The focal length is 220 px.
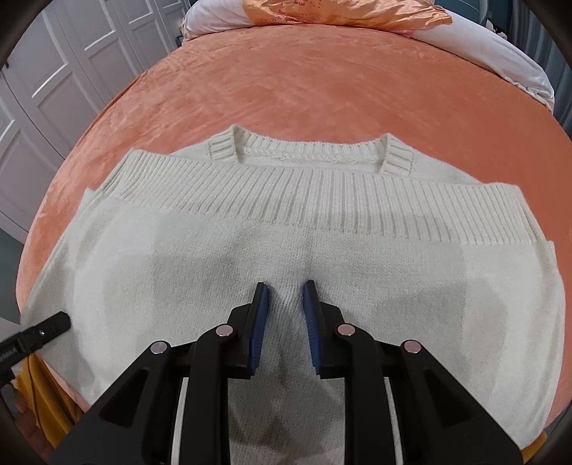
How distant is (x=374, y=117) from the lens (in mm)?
212

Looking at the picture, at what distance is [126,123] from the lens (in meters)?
0.298

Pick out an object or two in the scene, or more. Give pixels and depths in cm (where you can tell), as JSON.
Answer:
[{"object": "cream knit sweater", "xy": [286, 250], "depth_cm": 12.9}, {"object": "orange bed", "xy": [321, 82], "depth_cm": 26.0}, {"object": "pillows", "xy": [357, 14]}]

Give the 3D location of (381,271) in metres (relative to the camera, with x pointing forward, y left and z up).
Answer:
(0.116, -0.055, -0.022)

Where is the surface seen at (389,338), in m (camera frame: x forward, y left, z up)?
(0.098, -0.055, -0.056)

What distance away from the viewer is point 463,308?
101mm

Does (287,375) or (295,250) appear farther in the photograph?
(295,250)

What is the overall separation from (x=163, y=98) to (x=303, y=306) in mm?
434

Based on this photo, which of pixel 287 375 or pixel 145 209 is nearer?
pixel 287 375

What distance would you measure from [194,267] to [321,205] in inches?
3.61

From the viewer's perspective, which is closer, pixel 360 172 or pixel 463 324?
pixel 463 324

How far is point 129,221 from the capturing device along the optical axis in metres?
0.157

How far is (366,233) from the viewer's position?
0.130 meters

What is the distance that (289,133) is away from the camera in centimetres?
21.1

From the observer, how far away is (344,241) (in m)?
0.129

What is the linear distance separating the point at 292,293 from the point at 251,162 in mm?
121

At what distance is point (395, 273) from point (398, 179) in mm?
76

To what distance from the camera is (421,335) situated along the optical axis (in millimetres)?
97
